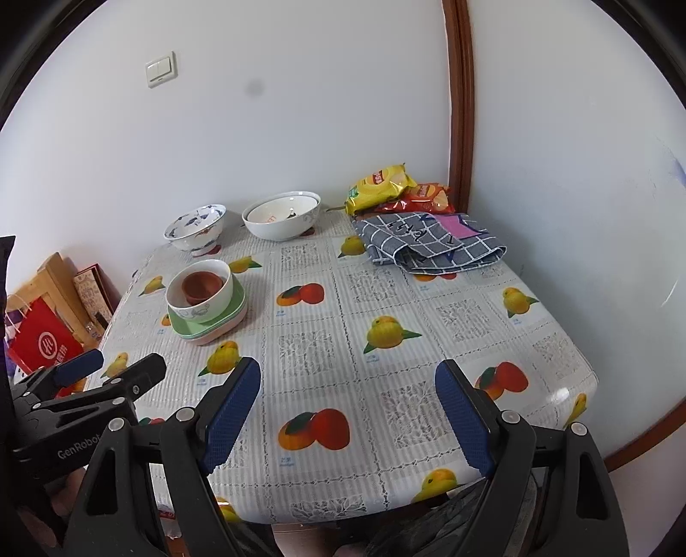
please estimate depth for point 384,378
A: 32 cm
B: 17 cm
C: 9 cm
A: 32 cm
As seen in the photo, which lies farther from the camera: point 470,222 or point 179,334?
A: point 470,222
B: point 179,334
A: point 470,222
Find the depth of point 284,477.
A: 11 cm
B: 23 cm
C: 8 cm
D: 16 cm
B: 23 cm
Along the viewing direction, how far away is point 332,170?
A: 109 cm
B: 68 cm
B: 68 cm
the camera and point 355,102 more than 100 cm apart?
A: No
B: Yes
A: No
